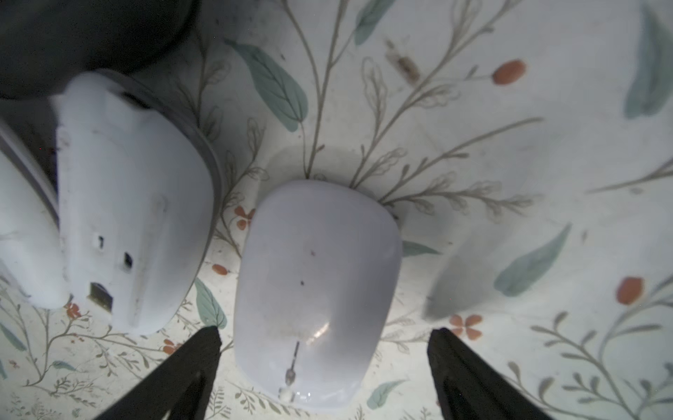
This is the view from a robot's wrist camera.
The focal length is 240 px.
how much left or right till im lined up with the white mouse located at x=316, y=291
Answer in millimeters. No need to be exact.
left by 4 mm
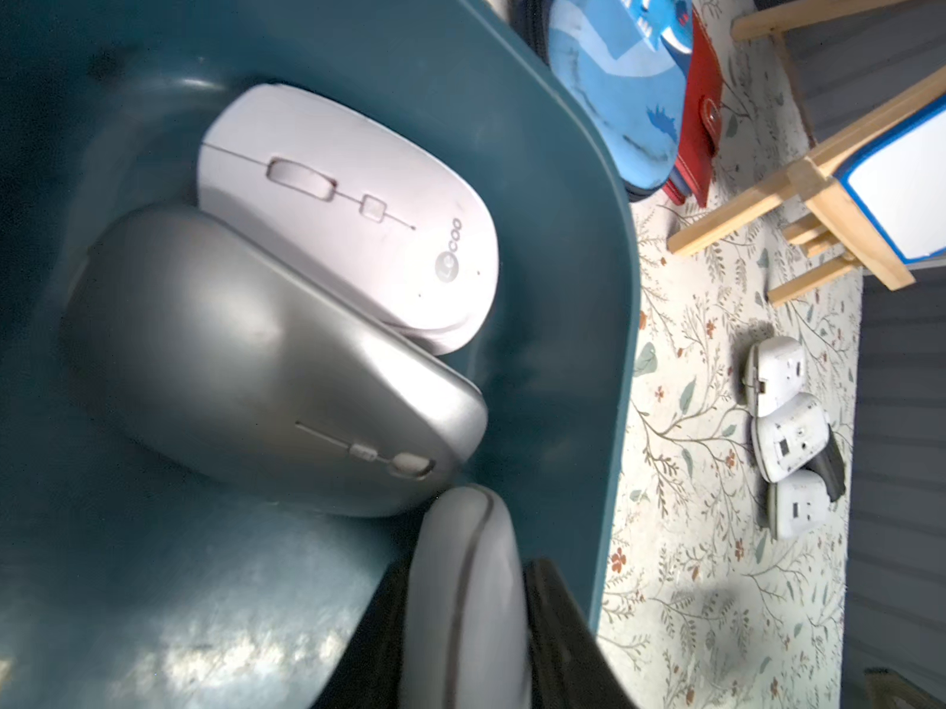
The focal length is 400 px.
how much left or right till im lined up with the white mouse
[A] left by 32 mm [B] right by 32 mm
[A] left by 32 mm
